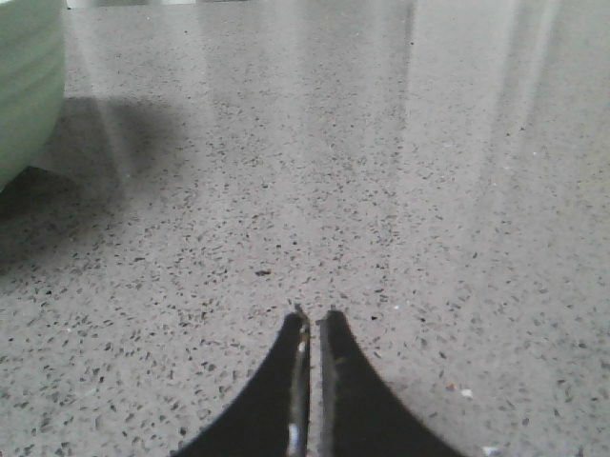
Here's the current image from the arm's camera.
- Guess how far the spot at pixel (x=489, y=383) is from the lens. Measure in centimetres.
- 14.7cm or so.
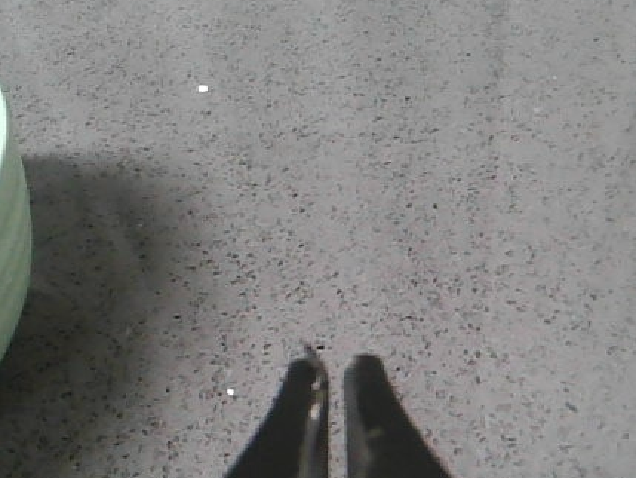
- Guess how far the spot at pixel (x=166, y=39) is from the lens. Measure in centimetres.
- 42.7cm or so.
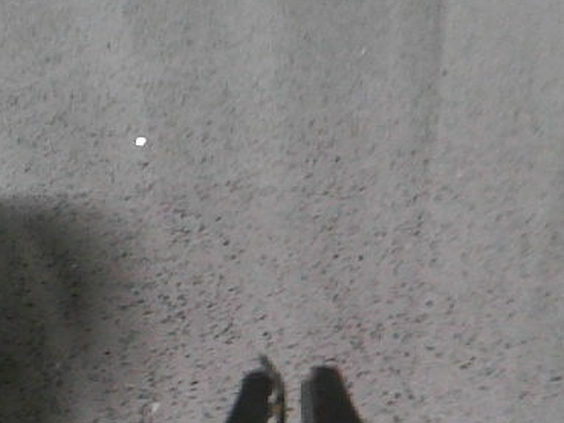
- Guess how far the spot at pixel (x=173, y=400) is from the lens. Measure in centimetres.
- 28.1cm or so.
